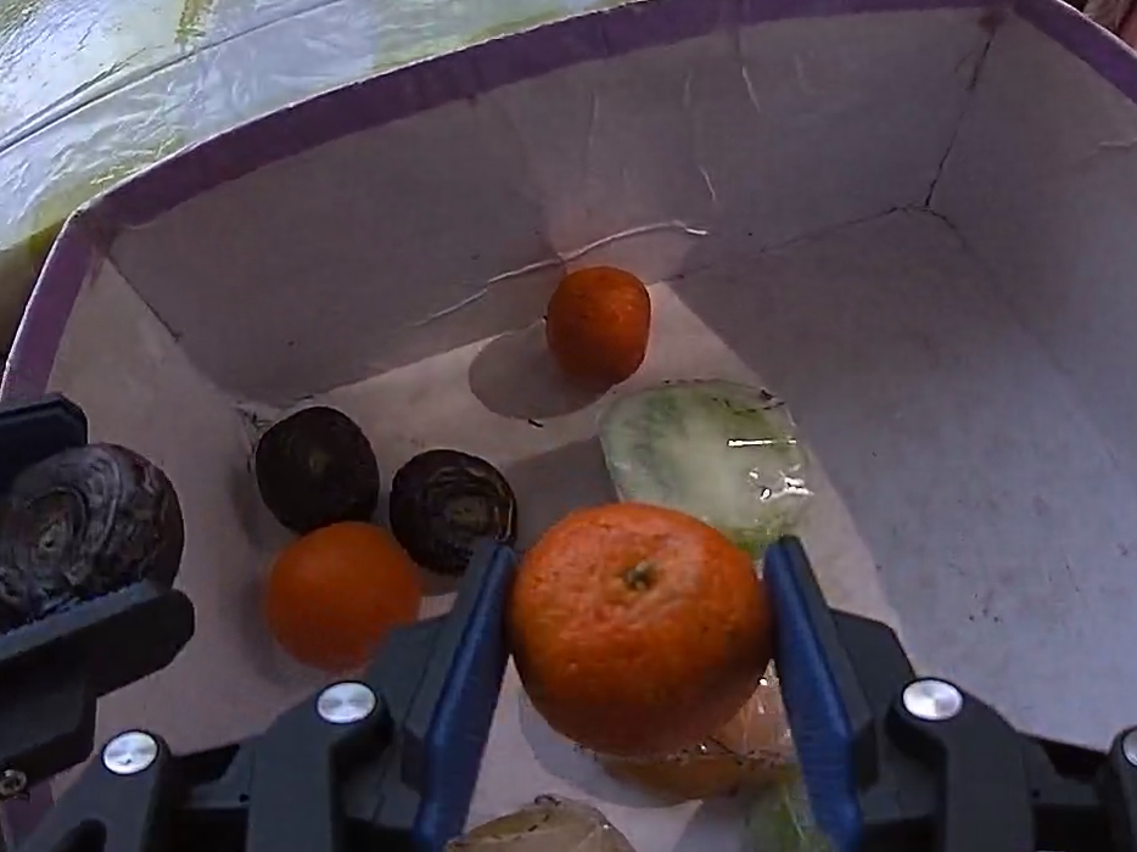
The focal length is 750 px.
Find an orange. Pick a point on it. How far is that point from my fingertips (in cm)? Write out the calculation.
Where the fingertips would meet: pixel (649, 583), depth ~ 12.9 cm
Orange: pixel (640, 623), depth ~ 10.0 cm
Forward = object depth - fingertip depth = 10.0 - 12.9 = -2.9 cm
Right of the fingertips ~ -0.1 cm
Down from the fingertips ~ -0.2 cm
Straight-line distance = sqrt(forward**2 + right**2 + down**2) = sqrt((-2.9)**2 + (-0.1)**2 + (-0.2)**2) = 2.9 cm
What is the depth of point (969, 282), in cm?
27.4
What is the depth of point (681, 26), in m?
0.190
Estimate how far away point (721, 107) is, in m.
0.219
